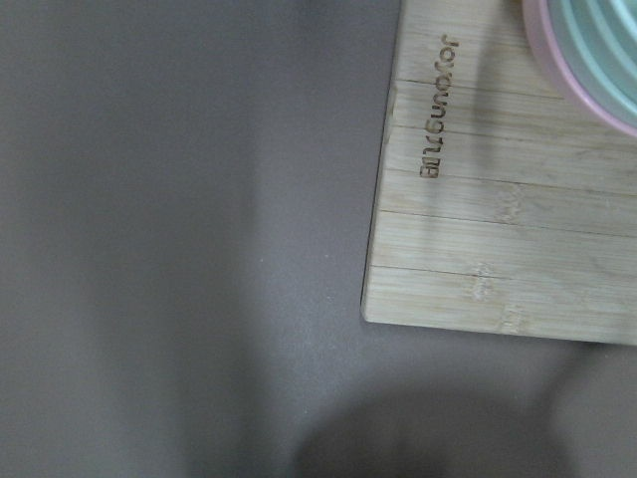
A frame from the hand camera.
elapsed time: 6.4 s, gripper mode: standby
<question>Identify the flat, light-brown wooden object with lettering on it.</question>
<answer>It is a wooden cutting board, apparently bamboo.</answer>
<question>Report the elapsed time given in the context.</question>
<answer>The elapsed time is 6.4 s.</answer>
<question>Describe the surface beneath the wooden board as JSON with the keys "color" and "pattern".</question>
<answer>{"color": "grey", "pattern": "plain"}</answer>
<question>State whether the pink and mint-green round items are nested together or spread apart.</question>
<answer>They are nested together.</answer>
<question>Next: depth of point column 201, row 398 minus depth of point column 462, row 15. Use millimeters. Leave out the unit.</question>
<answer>59</answer>
